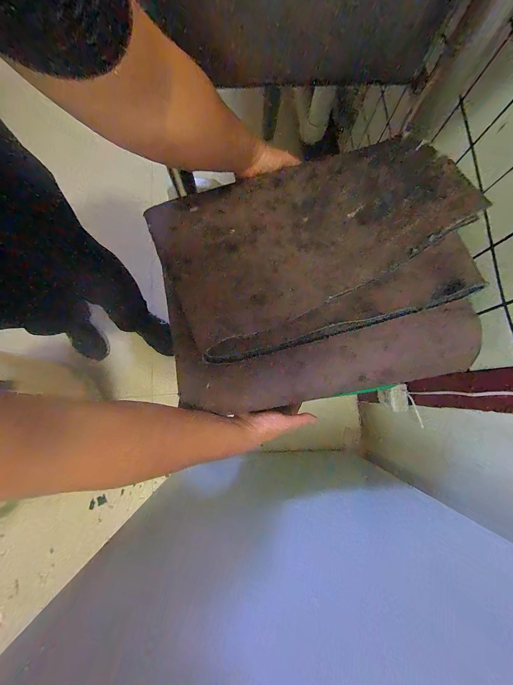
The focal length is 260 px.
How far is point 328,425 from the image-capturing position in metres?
1.051

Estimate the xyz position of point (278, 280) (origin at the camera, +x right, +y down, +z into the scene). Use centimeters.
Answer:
(3.5, -9.6, 40.9)

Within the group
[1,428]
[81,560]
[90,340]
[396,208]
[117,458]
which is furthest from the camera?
[90,340]

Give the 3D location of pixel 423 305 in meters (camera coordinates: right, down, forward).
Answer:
(0.246, -0.055, 0.388)

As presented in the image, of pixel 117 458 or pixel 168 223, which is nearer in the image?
pixel 117 458

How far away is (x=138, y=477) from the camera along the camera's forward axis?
285 millimetres

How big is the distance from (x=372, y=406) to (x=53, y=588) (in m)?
0.981

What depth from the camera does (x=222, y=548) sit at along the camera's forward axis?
0.439 m

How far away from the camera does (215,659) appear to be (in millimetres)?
264

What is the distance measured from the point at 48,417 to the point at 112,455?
2.67 inches

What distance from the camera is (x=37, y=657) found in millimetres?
214

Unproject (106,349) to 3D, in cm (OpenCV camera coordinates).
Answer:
(-58.8, 2.8, 103.4)

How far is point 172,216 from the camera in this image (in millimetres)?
426

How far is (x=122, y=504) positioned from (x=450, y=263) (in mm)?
628

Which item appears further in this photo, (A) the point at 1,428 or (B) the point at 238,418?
(B) the point at 238,418

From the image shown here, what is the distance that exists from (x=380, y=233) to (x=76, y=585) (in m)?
0.594

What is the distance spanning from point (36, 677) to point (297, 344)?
1.265 feet

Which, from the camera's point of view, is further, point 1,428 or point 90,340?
point 90,340

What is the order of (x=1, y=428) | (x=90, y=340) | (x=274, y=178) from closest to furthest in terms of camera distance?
(x=1, y=428)
(x=274, y=178)
(x=90, y=340)

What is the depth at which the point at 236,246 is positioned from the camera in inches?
16.65

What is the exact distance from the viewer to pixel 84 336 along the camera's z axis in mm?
1008

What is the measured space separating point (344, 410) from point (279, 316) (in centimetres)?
78.8

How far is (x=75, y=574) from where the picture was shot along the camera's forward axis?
1.006 ft
